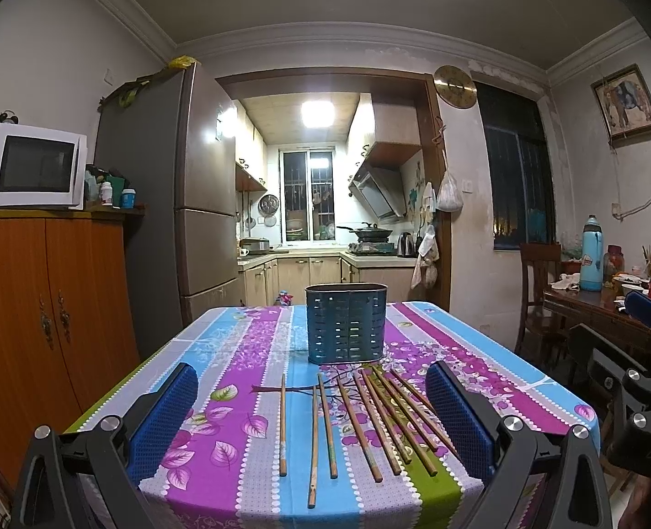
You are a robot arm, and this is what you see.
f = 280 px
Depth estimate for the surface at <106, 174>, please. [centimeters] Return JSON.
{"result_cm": 83.7}
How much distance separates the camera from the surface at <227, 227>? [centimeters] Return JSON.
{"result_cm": 140.4}
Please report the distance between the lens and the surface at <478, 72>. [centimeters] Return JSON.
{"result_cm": 159.0}
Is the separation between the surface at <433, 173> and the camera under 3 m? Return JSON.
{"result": true}
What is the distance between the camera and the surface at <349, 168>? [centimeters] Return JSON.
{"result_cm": 353.4}
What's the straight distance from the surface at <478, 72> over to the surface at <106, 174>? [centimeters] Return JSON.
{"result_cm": 250.4}
